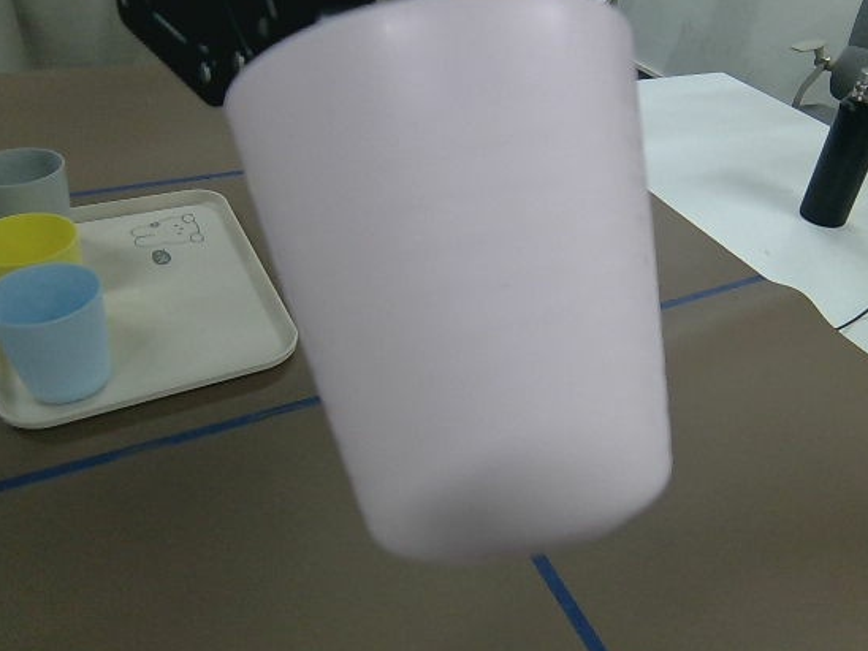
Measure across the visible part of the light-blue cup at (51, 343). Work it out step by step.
Physical size ~ 10.1 cm
Edges: (42, 266), (59, 402)
Size in the image = sqrt((59 - 42)**2 + (402 - 266)**2) = 137 px
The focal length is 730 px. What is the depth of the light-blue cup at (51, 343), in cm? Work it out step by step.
Depth = focal length * physical size / size in the image = 730 * 10.1 / 137 = 53.8 cm
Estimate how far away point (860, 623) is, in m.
0.46
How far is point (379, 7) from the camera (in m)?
0.13
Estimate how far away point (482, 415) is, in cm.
14.0
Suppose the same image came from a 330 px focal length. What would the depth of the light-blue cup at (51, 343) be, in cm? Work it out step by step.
Depth = focal length * physical size / size in the image = 330 * 10.1 / 137 = 24.3 cm
